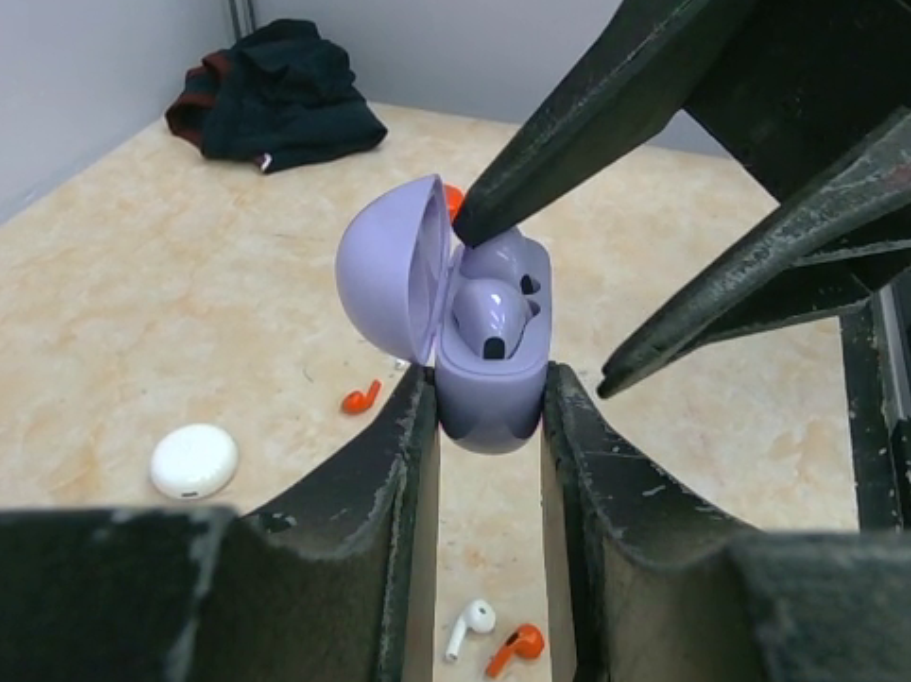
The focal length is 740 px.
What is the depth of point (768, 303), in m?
0.150
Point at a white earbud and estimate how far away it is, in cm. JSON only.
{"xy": [477, 618], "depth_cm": 36.9}
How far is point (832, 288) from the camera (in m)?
0.158
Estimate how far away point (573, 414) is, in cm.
12.0
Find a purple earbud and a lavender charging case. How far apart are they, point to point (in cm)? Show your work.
Purple earbud: pixel (490, 310), depth ≈ 12.6 cm
Lavender charging case: pixel (401, 276), depth ≈ 12.1 cm
Difference across the image ≈ 1.6 cm
Depth difference = 12.6 − 12.1 = 0.5 cm
Straight-line distance = √(difference across the image² + depth difference²) = √(1.6² + 0.5²) = 1.7 cm
